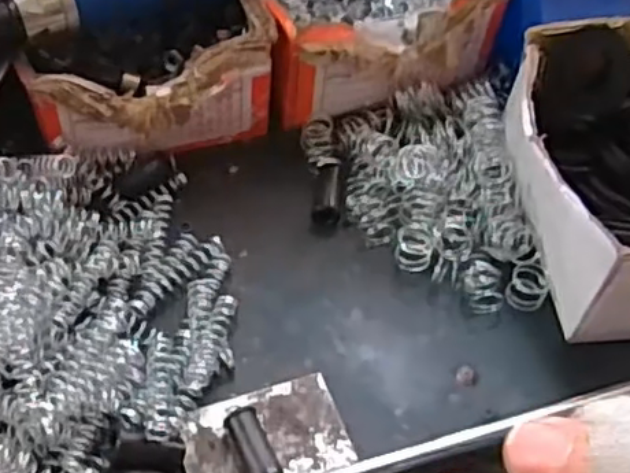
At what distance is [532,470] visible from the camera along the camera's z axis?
156mm

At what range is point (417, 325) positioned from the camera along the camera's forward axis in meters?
0.412

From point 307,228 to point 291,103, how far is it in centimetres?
7.7

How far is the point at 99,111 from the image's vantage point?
389 millimetres

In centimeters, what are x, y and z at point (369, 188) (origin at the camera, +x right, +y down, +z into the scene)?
(2.7, -2.7, 44.1)

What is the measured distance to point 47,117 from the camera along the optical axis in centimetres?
39.7

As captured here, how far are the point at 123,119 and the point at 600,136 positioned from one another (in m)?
0.254

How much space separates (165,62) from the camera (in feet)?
1.499

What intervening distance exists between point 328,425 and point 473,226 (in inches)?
5.15

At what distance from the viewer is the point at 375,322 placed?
0.411 meters

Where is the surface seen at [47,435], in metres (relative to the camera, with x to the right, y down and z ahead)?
(-0.119, 0.087, 0.338)

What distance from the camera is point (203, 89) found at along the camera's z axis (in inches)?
16.27

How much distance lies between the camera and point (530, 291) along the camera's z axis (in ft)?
1.373

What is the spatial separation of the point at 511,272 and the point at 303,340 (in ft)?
0.362

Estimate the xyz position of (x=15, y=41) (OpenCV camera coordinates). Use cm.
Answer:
(-15.9, -10.3, 39.4)

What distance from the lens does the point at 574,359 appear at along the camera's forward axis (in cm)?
40.6

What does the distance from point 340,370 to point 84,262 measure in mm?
139

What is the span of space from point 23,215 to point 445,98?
0.846 feet
